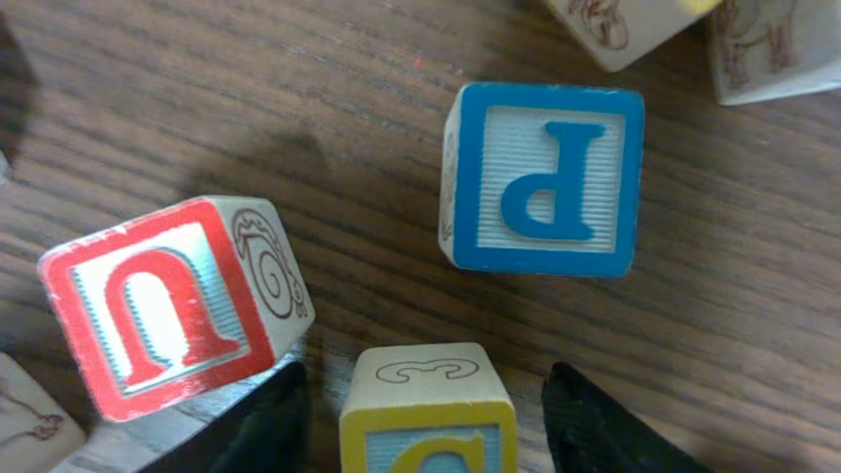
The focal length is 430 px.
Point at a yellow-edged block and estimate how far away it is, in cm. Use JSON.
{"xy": [427, 422], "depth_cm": 6.9}
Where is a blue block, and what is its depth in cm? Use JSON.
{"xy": [542, 139], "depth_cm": 6.7}
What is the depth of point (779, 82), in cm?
8.3
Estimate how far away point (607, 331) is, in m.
0.101
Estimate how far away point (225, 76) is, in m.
0.094
